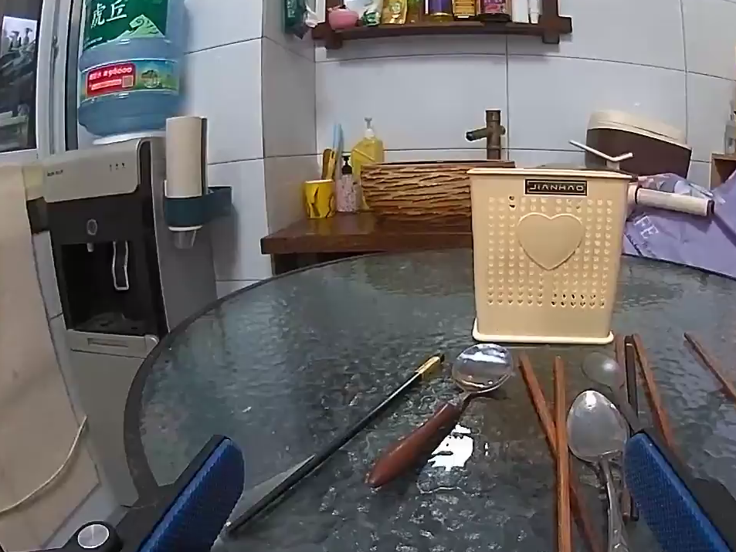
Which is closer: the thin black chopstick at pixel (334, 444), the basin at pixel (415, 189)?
The thin black chopstick
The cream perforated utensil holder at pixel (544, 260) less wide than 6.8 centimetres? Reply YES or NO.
NO
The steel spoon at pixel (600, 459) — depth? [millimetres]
256 millimetres
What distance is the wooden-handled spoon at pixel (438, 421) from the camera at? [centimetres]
29.0 centimetres
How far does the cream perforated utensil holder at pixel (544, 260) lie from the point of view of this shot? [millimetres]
404 millimetres
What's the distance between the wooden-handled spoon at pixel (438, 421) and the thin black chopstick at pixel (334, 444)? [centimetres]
6.7 centimetres
